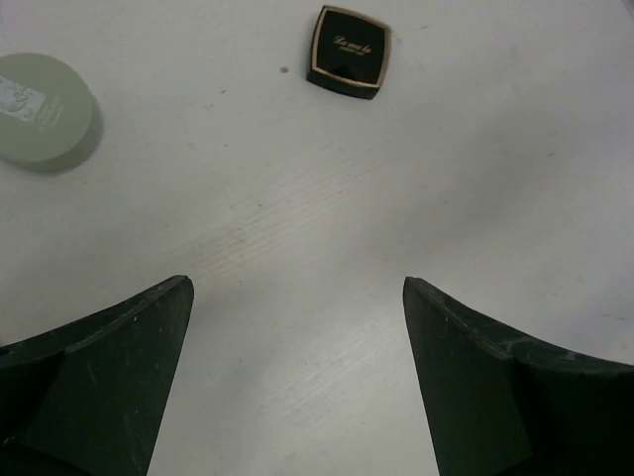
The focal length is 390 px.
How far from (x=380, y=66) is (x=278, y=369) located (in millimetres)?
261

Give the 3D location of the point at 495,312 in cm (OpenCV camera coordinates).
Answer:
(16.5, 6.3, 34.3)

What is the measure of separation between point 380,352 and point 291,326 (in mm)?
77

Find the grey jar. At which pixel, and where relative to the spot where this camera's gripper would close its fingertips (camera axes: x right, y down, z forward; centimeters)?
(45,121), offset (-17.2, -9.7, 10.8)

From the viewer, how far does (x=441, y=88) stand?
359 mm

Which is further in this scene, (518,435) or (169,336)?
(169,336)

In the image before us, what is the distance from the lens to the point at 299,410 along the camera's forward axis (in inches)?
11.72

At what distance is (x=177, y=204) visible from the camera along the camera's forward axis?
29.7 cm

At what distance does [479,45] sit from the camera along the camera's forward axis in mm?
374

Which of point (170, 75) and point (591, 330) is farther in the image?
point (591, 330)

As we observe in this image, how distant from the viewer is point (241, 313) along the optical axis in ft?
0.97

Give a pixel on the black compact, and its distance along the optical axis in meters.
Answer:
(349, 52), 0.322 meters

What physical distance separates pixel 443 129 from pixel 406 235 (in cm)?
10.7

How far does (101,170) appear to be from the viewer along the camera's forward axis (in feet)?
0.94

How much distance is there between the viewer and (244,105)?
1.040ft

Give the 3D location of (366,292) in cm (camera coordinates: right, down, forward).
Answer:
(4.6, 4.1, 32.0)

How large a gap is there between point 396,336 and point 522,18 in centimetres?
34.3

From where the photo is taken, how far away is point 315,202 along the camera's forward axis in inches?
12.61
